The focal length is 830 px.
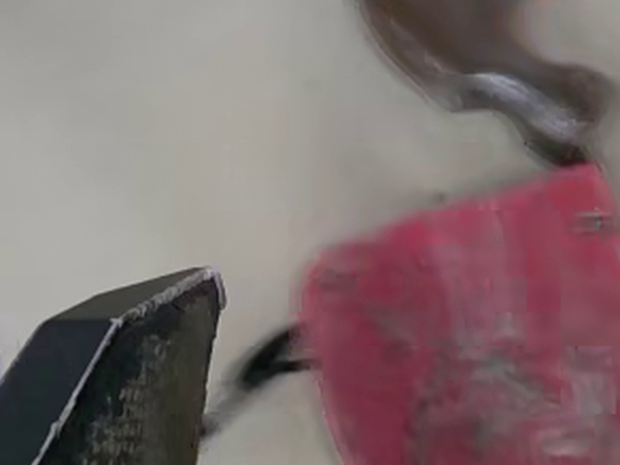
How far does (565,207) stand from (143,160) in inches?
3.23

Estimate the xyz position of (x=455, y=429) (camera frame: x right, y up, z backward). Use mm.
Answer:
(24, -33, -136)

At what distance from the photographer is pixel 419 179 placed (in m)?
0.162

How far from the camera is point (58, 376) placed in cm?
6.9

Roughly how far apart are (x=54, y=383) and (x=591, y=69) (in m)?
0.134

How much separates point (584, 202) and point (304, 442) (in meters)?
0.065

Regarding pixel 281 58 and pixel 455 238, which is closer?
pixel 455 238

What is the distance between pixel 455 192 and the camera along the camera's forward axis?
0.525 feet

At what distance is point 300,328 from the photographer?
14.7cm

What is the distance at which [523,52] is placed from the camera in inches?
6.41

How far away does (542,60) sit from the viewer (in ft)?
0.532

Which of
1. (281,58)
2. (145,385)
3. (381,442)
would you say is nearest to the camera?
(145,385)

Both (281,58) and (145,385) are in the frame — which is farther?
(281,58)

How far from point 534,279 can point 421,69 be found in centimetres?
5.1

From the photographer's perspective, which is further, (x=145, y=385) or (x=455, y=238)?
(x=455, y=238)

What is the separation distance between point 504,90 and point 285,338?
64 millimetres

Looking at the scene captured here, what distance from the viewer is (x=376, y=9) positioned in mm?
171

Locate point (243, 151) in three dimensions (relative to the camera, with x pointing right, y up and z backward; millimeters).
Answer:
(-13, 16, -168)

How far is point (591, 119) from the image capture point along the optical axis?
0.156m

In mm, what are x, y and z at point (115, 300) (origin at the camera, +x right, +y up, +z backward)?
(-19, -7, -86)

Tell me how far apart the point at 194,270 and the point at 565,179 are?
0.244 feet

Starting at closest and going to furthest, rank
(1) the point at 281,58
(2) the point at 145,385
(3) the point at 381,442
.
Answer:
(2) the point at 145,385 < (3) the point at 381,442 < (1) the point at 281,58

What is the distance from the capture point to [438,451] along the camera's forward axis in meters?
0.135
